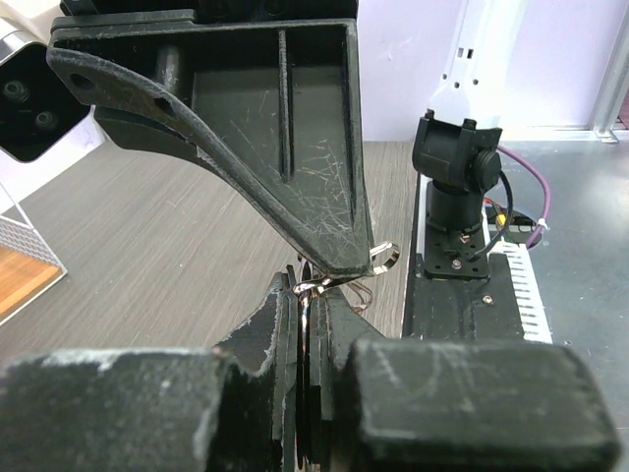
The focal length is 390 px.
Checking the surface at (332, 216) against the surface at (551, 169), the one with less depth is the surface at (332, 216).
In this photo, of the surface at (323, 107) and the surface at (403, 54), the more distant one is the surface at (403, 54).
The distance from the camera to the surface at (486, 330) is 37.1 cm.
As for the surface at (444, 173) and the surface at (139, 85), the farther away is the surface at (444, 173).
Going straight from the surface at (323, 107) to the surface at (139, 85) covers 5.6 cm.
